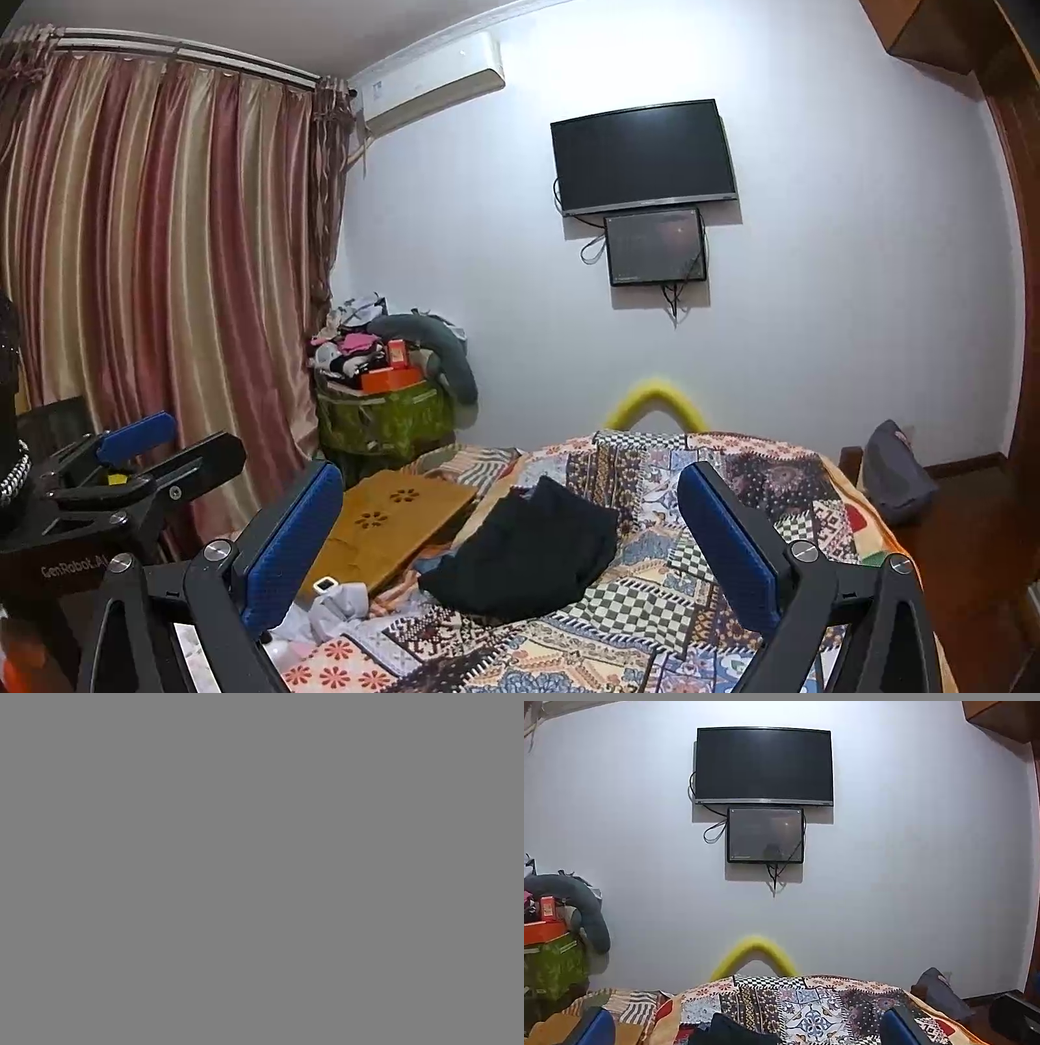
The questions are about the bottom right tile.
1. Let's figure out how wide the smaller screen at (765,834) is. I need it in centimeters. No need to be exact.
40 cm
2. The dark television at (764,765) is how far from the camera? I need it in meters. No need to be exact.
1.50 m
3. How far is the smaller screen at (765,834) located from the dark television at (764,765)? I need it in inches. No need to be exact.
14 in
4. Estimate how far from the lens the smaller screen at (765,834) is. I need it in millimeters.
1567 mm
